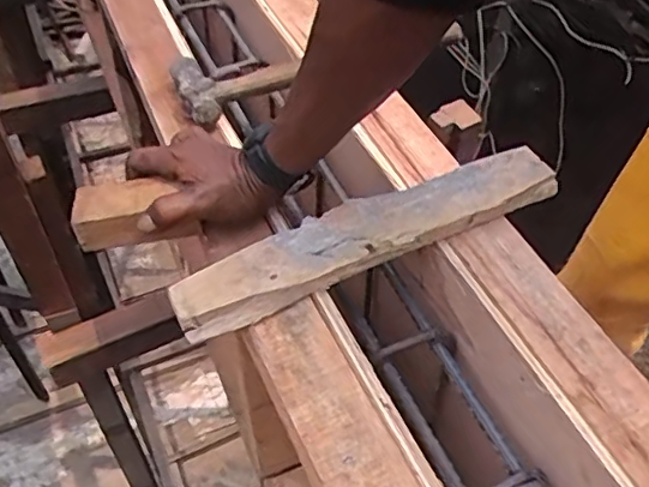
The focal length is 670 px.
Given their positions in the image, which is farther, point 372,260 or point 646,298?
point 646,298

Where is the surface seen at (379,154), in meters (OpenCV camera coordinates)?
(0.052, -0.084, 0.633)

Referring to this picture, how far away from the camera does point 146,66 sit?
0.762 meters

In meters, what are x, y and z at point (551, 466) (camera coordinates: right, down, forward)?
(0.164, 0.161, 0.486)

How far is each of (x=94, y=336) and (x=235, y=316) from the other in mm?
527

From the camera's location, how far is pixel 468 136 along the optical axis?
1114 millimetres

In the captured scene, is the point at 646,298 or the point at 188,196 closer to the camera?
the point at 188,196

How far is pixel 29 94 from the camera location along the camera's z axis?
1313 millimetres

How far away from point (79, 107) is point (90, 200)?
2.886 ft

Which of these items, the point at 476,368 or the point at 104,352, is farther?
the point at 104,352

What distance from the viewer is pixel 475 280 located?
53.7 centimetres

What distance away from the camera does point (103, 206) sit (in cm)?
54.0

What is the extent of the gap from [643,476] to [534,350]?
0.345ft

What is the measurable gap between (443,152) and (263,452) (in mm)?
372

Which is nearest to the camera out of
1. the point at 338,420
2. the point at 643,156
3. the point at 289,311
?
the point at 338,420

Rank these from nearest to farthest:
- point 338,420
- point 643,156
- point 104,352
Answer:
point 338,420, point 643,156, point 104,352

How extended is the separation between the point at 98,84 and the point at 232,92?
2.644 feet

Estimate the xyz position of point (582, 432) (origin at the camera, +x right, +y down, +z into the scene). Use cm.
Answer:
(17.3, 12.7, 45.3)

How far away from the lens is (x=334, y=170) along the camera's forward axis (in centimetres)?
67.1

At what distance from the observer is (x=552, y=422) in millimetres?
477

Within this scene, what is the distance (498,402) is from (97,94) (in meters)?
1.095

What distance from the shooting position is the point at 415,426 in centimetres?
50.7

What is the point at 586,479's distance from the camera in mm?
456
